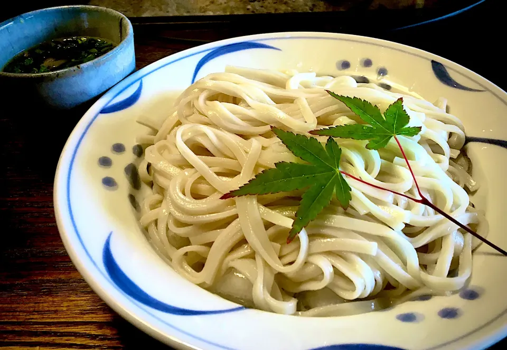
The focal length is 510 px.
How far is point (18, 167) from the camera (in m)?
0.342
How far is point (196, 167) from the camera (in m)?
0.274
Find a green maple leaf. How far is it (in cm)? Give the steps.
Pixel: (303, 177)
Edges: (222, 196), (339, 171)
Size in the image = √((339 − 222)² + (196 − 171)²) = 120 px
True size ≈ 5.5 cm
Depth = focal length × true size / size in the image = 510 × 5.5 / 120 = 23.4 cm
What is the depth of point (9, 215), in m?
0.308
